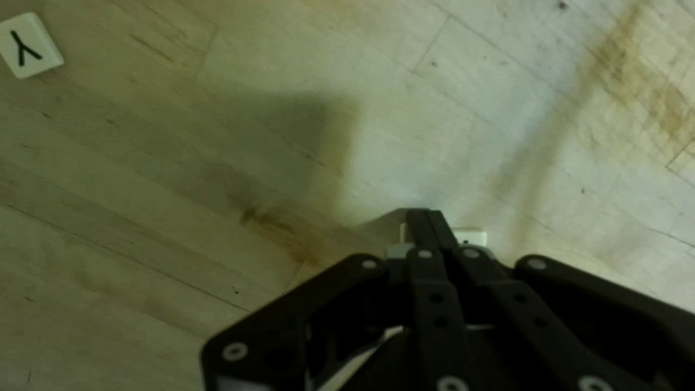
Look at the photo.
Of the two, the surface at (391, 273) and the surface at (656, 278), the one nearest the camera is the surface at (391, 273).
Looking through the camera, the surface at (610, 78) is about 149 mm away.
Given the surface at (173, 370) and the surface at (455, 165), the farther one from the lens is the surface at (173, 370).
